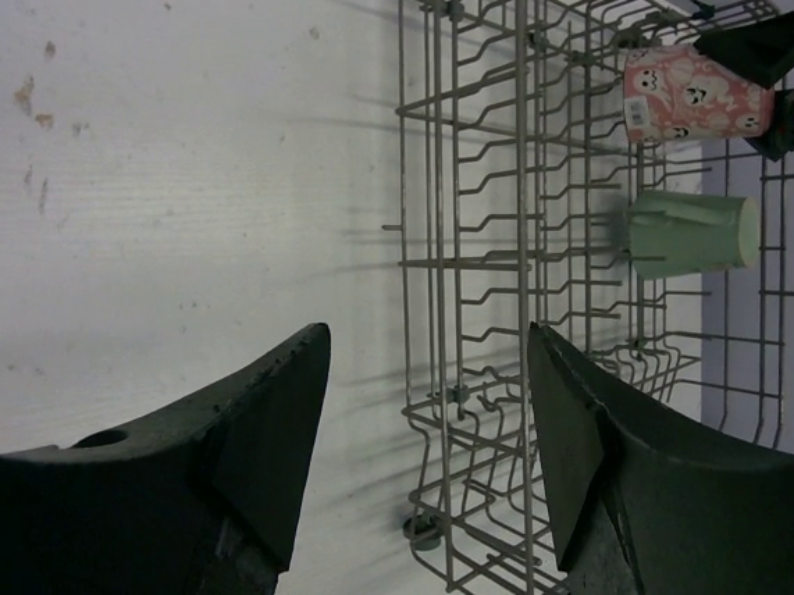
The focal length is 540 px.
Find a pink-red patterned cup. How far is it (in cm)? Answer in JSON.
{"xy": [682, 95], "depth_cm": 46.0}
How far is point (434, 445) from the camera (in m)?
0.481
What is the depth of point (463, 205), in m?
0.503
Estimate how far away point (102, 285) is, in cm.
31.1
